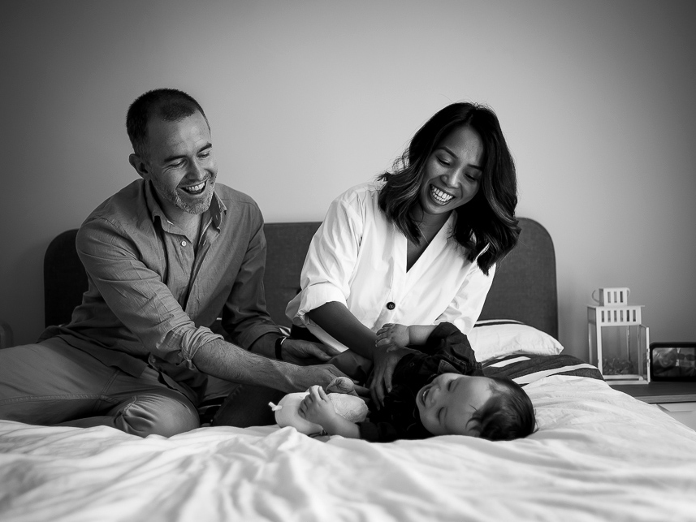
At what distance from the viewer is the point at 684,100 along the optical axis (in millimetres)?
3124

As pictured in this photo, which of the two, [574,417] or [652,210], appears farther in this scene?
[652,210]

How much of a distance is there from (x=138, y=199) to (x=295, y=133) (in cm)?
127

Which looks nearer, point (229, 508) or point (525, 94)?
point (229, 508)

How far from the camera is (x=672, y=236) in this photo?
10.4ft

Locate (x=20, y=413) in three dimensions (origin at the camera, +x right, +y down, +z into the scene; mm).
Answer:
(-998, 466, 1819)

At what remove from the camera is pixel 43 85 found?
3.04 metres

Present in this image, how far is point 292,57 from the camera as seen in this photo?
306 cm

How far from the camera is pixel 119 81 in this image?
3.05m

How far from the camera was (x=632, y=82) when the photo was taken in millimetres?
3117

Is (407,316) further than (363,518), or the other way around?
(407,316)

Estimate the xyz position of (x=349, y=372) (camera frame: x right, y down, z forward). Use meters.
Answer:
(0.00, 0.34, 1.81)

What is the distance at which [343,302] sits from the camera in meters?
1.92

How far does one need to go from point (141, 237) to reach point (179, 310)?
0.30 meters

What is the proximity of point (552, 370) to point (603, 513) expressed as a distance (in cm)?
113

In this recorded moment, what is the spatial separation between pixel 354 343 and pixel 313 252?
1.22 feet

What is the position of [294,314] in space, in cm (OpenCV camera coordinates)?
(-19, 19, 207)

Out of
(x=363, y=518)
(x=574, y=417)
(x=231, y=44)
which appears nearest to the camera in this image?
(x=363, y=518)

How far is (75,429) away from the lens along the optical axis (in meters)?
1.39

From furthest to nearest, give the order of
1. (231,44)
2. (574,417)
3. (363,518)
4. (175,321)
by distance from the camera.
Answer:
1. (231,44)
2. (175,321)
3. (574,417)
4. (363,518)

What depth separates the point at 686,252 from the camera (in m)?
3.17

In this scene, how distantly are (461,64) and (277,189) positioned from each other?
45.4 inches

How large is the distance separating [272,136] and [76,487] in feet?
7.53
